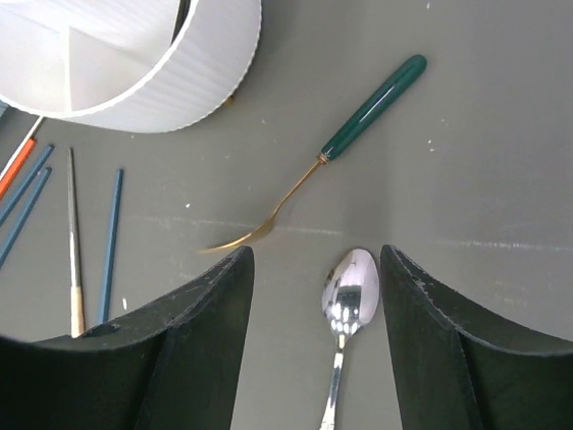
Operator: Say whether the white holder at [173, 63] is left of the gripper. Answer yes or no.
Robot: Yes
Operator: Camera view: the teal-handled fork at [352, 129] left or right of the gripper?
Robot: Right.
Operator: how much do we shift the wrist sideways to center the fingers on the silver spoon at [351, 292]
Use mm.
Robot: 20 millimeters to the right.
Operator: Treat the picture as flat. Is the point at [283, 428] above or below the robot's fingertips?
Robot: The point at [283, 428] appears below the robot's fingertips in the picture.
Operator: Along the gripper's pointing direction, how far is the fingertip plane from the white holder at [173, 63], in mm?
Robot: Something like 84 millimeters.
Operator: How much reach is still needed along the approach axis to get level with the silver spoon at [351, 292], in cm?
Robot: The silver spoon at [351, 292] is 3.7 centimeters ahead.
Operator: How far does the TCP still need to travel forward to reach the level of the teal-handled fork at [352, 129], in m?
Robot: 0.110 meters forward.
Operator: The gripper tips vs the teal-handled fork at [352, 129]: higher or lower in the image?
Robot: The gripper tips are lower in the image.
